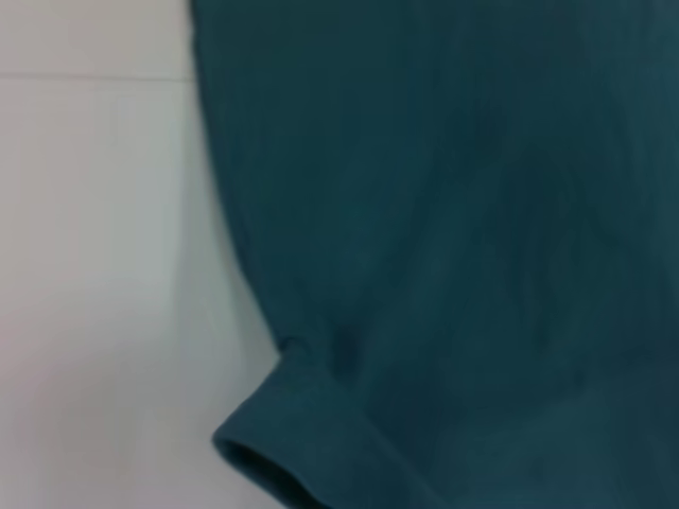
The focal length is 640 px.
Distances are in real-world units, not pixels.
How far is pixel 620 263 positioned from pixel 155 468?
0.272m

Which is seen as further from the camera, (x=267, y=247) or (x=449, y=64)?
(x=449, y=64)

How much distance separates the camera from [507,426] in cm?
32.0

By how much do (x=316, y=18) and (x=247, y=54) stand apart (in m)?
0.052

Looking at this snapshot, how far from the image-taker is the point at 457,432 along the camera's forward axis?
12.29 inches

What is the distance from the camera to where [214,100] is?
1.152 feet

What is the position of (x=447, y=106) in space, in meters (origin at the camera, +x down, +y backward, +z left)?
(-0.091, -0.387, -0.068)

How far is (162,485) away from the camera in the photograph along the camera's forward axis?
0.275 m

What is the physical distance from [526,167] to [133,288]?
0.765 feet

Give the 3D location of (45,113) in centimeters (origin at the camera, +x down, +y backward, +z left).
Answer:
(-7.3, -32.7, 14.4)

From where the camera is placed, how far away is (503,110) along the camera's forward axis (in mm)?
396

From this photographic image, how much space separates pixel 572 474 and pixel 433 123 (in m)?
0.203

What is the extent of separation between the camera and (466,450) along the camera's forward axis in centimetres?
31.0

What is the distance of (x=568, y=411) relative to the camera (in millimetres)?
330

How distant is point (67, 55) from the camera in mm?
342

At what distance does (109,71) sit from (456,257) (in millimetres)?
209

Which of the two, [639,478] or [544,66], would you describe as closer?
[639,478]

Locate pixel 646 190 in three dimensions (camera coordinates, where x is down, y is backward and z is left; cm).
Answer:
(-4.2, -39.8, -19.1)

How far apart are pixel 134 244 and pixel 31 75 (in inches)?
4.19

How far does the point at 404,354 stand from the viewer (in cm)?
32.0

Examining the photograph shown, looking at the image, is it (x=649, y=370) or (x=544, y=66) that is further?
(x=544, y=66)
